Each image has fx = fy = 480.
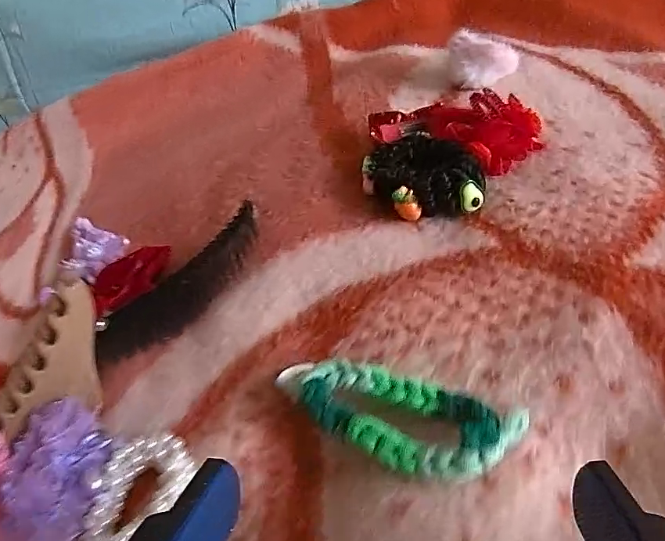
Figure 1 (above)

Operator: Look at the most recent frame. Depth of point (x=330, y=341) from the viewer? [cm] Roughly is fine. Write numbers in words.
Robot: twenty-one centimetres
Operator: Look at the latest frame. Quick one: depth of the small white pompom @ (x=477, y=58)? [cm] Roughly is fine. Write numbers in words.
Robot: thirty-one centimetres
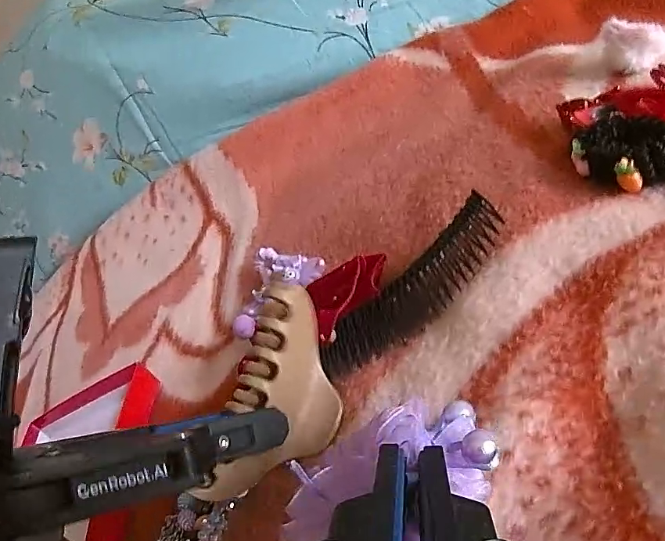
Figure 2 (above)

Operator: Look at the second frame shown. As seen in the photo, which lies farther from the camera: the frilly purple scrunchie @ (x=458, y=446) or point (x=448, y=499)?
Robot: the frilly purple scrunchie @ (x=458, y=446)
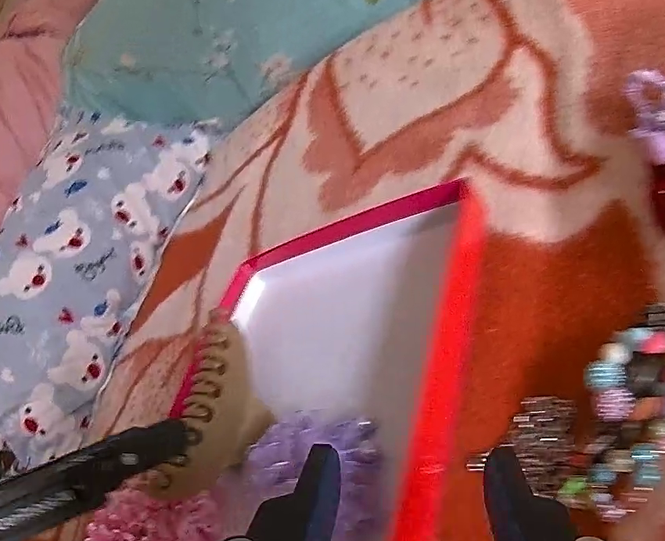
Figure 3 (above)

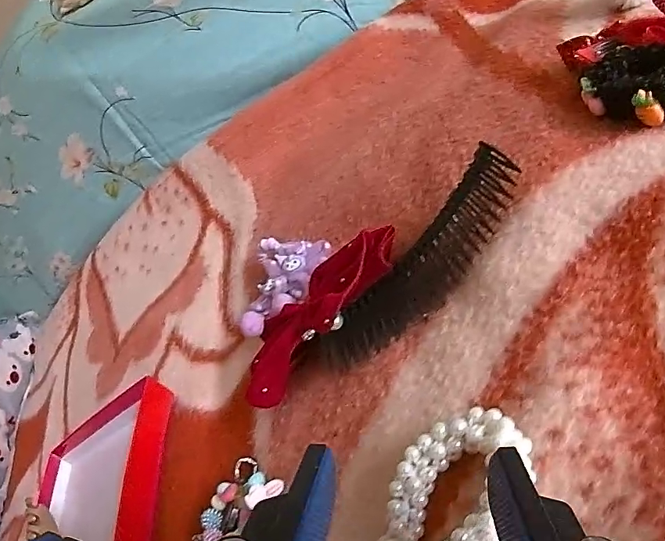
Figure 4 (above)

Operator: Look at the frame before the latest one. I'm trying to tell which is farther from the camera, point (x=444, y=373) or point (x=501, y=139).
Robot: point (x=501, y=139)
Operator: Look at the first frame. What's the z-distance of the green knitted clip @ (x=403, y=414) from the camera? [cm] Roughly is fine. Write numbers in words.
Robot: seventeen centimetres
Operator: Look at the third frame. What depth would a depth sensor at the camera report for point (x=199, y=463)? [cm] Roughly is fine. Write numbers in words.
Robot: twenty-five centimetres
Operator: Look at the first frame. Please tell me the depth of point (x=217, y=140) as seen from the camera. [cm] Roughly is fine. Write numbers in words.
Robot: thirty-eight centimetres
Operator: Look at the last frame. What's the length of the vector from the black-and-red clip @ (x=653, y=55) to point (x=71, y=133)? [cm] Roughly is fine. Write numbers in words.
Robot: sixty centimetres
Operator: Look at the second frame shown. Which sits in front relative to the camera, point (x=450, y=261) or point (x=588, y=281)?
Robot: point (x=588, y=281)
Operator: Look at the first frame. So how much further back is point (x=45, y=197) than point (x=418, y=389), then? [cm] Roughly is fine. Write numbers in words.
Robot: twenty-eight centimetres
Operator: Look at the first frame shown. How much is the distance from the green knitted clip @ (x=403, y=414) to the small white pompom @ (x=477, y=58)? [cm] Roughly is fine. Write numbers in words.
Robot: twenty-six centimetres
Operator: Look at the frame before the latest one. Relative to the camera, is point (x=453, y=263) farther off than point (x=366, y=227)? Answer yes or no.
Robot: no
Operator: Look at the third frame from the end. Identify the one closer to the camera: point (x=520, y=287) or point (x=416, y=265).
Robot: point (x=520, y=287)
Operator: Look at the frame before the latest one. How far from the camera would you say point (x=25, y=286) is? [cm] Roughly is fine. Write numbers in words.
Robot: fifty centimetres
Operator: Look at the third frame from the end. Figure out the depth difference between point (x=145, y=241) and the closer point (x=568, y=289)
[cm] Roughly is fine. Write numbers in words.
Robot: thirty-eight centimetres
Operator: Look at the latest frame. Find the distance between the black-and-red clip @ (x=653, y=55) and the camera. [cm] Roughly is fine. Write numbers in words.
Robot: eighteen centimetres
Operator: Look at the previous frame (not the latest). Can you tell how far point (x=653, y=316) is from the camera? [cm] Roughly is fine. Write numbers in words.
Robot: sixteen centimetres
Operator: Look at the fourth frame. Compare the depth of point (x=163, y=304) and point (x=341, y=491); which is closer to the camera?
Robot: point (x=341, y=491)
